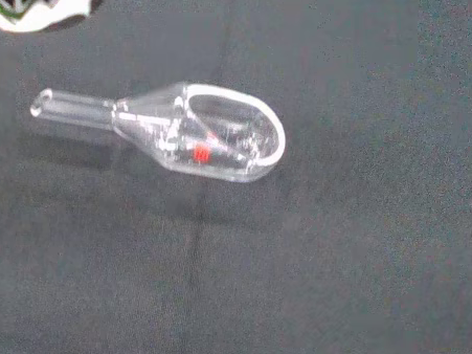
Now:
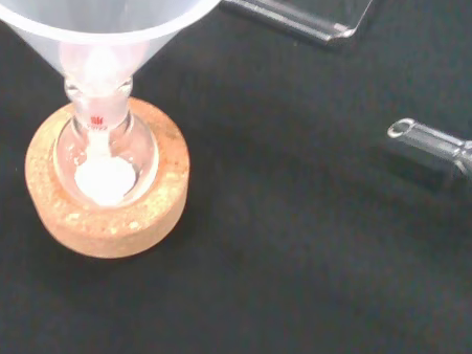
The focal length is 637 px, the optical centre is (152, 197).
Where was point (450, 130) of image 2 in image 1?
[111, 98]
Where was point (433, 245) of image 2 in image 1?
[107, 234]
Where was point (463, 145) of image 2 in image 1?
[111, 105]
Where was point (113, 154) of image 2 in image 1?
out of view
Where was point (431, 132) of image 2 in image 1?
[75, 99]
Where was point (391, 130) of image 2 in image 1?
[34, 108]
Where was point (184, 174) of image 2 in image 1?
out of view
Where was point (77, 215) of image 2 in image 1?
out of view
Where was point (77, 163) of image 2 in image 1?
out of view
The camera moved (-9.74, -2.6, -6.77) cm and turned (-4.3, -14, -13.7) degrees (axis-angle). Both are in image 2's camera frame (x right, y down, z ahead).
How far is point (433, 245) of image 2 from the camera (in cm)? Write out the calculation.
In image 1: (107, 234)
Lens distortion: small
Without the rotation = (107, 234) rotated by (4.3, 14, 13.7) degrees = (261, 193)
Shift in x = 261 − 433 = -172 px
Pixels from centre = 261 − 152 = 109 px
Depth = (focal length × move right − pixels from centre × move ahead) / shift = (637 × (-9.74) − 109 × (-6.77)) / (-172) = (-6204.38 − (-737.93)) / (-172) = -5466.45 / (-172) = 31.8 cm
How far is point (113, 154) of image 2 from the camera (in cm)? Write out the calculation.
In image 1: out of view, so can't triangulate
Depth by eye ≈ 29.1 cm
